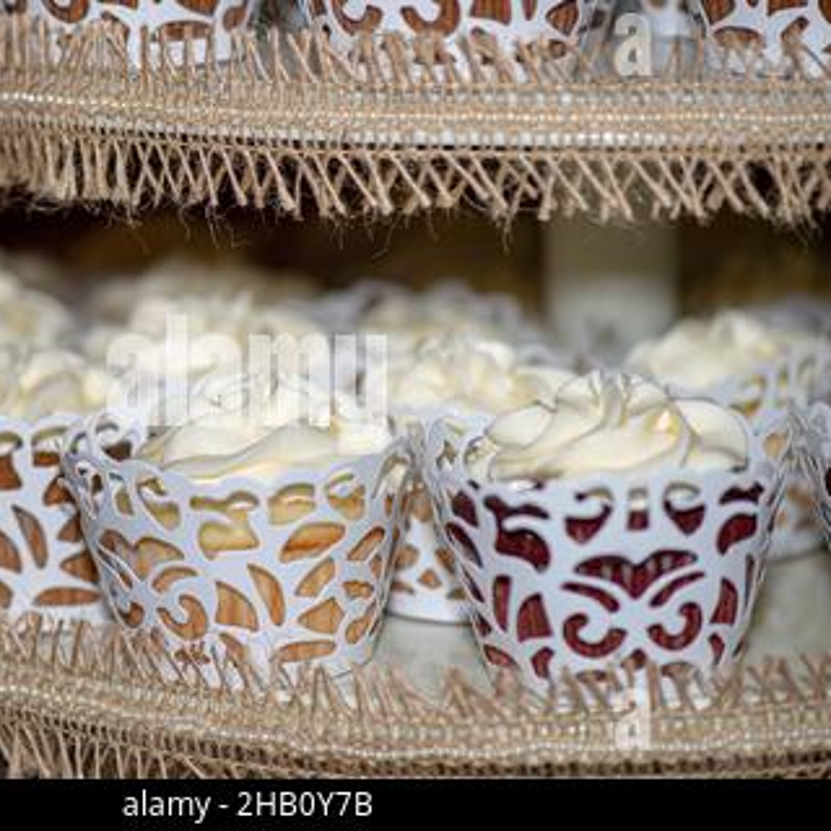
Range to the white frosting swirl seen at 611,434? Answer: ~65.0 cm
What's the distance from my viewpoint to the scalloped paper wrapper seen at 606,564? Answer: ~64.0 cm
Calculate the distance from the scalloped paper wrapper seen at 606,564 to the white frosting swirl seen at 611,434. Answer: ~3.1 cm
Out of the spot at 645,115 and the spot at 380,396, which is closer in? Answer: The spot at 645,115
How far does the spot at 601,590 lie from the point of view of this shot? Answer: ~64.4 cm
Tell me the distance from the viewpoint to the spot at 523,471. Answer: ~65.0 cm
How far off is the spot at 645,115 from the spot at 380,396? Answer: ~13.3 cm
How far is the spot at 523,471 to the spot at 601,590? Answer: ~3.3 cm
